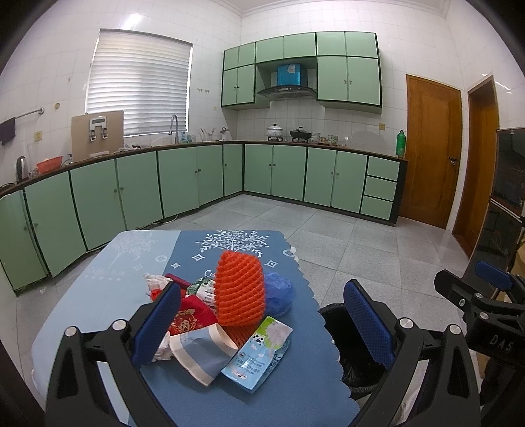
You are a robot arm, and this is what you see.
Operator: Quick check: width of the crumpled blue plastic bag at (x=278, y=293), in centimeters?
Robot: ~4.6 cm
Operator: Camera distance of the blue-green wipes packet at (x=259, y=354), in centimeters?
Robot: ~23.8 cm
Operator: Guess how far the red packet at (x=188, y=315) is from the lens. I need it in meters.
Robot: ~0.251 m
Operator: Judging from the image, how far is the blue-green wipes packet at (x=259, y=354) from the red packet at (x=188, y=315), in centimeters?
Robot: ~11.3 cm
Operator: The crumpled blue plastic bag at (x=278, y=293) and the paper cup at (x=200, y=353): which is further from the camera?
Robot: The crumpled blue plastic bag
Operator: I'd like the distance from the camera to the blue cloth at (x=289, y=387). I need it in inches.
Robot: ~8.2 in
